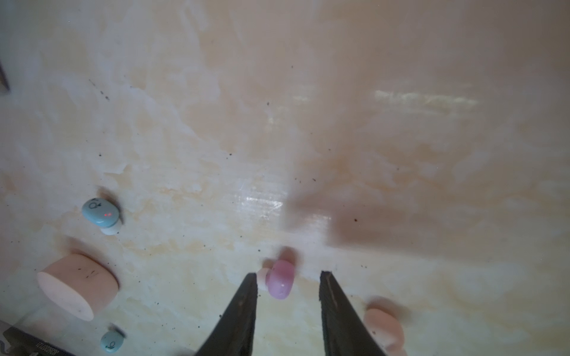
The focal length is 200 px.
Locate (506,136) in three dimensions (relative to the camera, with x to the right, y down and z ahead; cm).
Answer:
(8.1, -1.2, 7.3)

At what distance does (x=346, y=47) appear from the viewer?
0.251ft

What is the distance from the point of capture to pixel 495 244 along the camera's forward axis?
87 mm

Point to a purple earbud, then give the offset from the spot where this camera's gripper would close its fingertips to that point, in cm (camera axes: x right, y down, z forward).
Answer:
(280, 283), offset (-0.4, 0.8, 1.6)

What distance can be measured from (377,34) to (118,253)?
0.739ft

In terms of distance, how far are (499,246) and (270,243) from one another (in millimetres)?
108

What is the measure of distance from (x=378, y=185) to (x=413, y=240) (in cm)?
3.2

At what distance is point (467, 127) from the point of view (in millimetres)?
75

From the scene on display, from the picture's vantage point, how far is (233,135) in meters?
0.10

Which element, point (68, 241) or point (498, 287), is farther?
point (68, 241)

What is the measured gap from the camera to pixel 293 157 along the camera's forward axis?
0.10 meters

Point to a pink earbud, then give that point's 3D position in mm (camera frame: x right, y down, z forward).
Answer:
(384, 326), at (52, 78, 107)

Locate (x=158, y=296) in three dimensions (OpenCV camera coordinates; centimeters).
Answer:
(-11.0, 10.0, 17.2)

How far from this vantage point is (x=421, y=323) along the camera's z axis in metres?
0.11

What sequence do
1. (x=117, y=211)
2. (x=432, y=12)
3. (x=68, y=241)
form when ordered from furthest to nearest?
(x=68, y=241) → (x=117, y=211) → (x=432, y=12)

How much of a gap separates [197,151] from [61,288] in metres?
0.17

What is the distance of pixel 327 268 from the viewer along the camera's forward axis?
0.12m

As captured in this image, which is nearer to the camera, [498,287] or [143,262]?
[498,287]

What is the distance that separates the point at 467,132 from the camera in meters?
0.08
